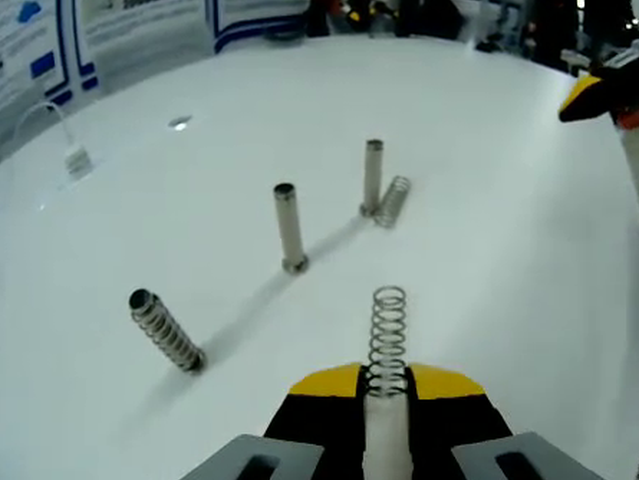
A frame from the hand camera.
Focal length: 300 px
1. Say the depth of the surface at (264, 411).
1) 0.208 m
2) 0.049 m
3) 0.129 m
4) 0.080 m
3
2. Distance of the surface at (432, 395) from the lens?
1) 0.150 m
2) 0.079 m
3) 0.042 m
2
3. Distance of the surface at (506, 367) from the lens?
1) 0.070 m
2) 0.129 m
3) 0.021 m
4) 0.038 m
2
